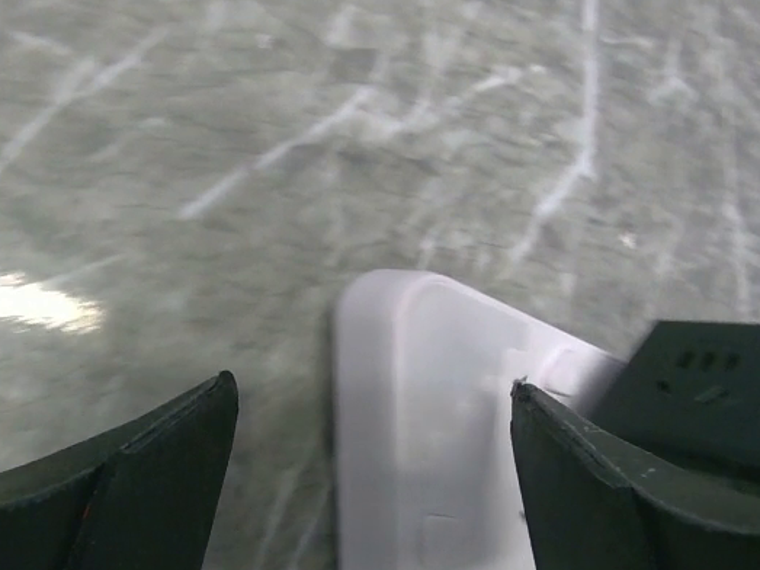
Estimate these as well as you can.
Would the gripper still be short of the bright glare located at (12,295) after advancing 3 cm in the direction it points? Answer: no
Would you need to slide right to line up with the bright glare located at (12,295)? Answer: no
